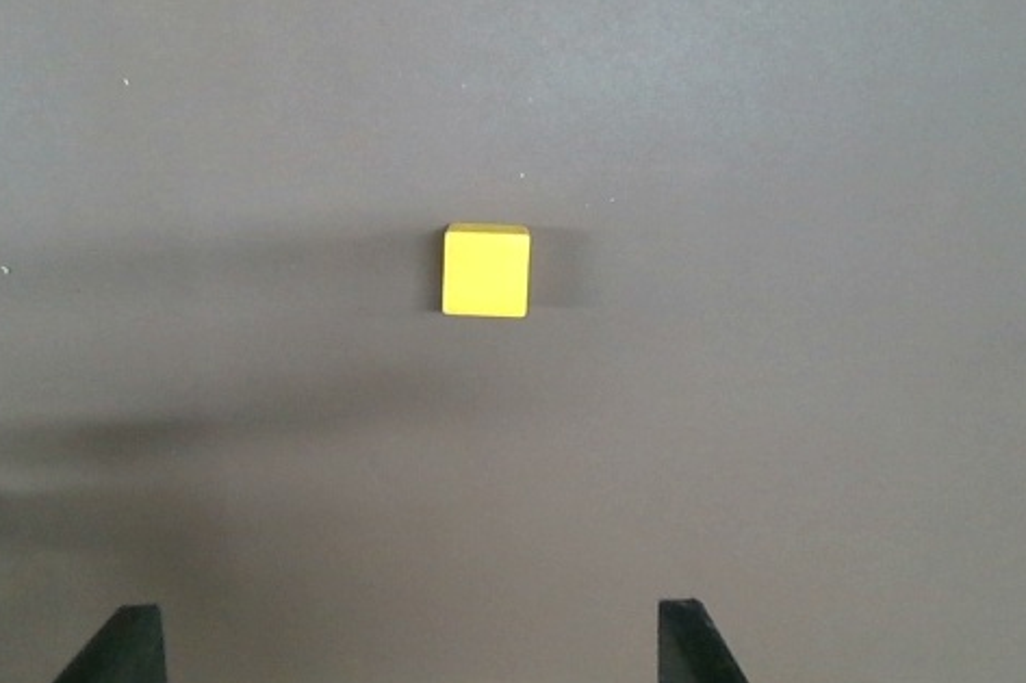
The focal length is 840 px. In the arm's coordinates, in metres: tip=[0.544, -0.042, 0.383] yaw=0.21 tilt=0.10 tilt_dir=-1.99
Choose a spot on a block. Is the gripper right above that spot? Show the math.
Block: at (484, 254)
Where the gripper would land: (477, 298)
Offset right in the image ≈ 0.005 m
Offset up in the image ≈ 0.027 m
Image right, in the arm's axes = (cos(yaw), sin(yaw)) = (cos(0.21), sin(0.21)) = (0.978, 0.208)
Image up, in the arm's axes = (-sin(yaw), cos(yaw)) = (-0.208, 0.978)
Move = offset right · image right + offset up · image up = 0.005 · (0.978, 0.208) + 0.027 · (-0.208, 0.978) = (-0.001, 0.027) m
New position = tip + move = (0.544, -0.042) + (-0.001, 0.027) = (0.543, -0.015) m
Distance to move = √((-0.001)² + 0.027²) = 0.027 m
Lined up (within 0.02 m)? 0.027 ≥ 0.02, so no
